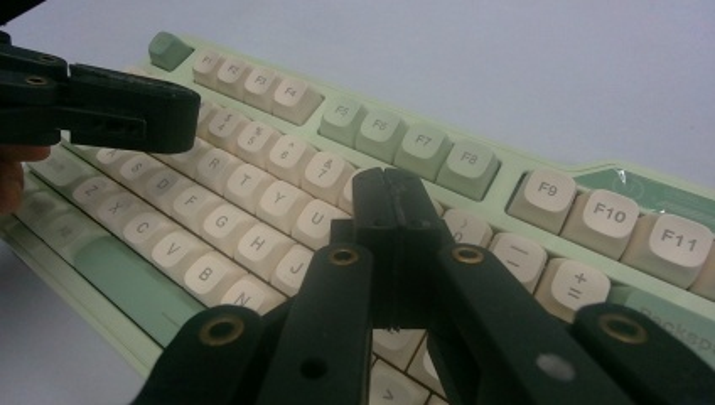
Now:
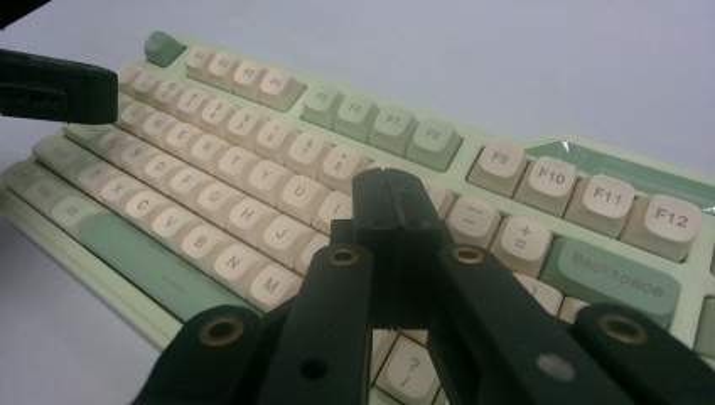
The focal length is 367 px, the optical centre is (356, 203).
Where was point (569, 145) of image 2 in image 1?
[625, 175]
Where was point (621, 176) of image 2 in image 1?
[689, 213]
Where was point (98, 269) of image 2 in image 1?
[93, 299]
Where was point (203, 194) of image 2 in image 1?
[209, 218]
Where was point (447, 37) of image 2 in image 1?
[475, 43]
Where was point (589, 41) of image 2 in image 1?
[632, 50]
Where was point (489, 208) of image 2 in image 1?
[536, 248]
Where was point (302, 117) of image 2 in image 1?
[320, 131]
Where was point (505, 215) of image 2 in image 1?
[553, 255]
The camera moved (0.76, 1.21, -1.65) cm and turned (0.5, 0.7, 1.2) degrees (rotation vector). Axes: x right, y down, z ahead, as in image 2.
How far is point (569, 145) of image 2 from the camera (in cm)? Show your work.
Same point in image 1: (625, 175)
Lens distortion: small
Corrected for the turn = (625, 175) rotated by (-0.5, -0.7, -1.2) degrees = (617, 173)
Disparity in x = 617 - 569 = 48 px
Pixels from centre = 617 - 356 = 261 px
Depth = (focal length * move right - pixels from centre * move ahead) / disparity = (367 * 0.76 - 261 * (-1.65)) / 48 = (278.92 - (-430.65)) / 48 = 709.57 / 48 = 14.8 cm
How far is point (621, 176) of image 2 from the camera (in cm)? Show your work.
Same point in image 1: (689, 213)
Lens distortion: small
Corrected for the turn = (689, 213) rotated by (-0.5, -0.7, -1.2) degrees = (681, 209)
Disparity in x = 681 - 621 = 60 px
Pixels from centre = 681 - 356 = 325 px
Depth = (focal length * move right - pixels from centre * move ahead) / disparity = (367 * 0.76 - 325 * (-1.65)) / 60 = (278.92 - (-536.25)) / 60 = 815.17 / 60 = 13.6 cm
